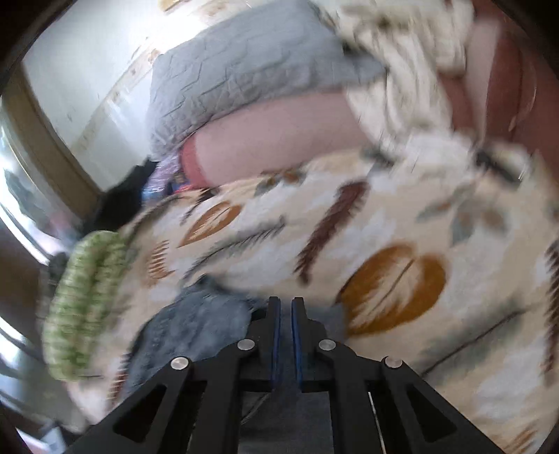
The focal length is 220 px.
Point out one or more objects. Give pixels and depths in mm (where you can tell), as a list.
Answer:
- green-and-white patterned quilt roll [87,300]
- pants [196,325]: 195 mm

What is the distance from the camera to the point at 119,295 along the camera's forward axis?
462 mm

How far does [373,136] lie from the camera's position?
374 millimetres

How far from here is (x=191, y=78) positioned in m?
0.38

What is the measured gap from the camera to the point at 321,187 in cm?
39.2

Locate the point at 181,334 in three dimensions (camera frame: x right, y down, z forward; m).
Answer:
(-0.108, 0.093, 0.197)

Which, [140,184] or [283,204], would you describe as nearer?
[283,204]

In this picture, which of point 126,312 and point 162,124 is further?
point 162,124

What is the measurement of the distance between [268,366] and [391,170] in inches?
15.34

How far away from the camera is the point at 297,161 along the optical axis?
46.2cm

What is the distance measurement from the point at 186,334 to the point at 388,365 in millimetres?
196

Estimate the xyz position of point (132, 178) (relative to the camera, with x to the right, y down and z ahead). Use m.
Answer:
(-0.624, -0.284, 0.699)

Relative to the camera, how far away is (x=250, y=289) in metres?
0.31

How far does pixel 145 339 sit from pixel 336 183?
0.40 m

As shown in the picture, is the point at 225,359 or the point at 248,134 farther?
the point at 248,134

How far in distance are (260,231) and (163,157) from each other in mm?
452

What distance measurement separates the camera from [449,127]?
25.6 cm

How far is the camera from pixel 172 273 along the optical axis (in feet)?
1.37
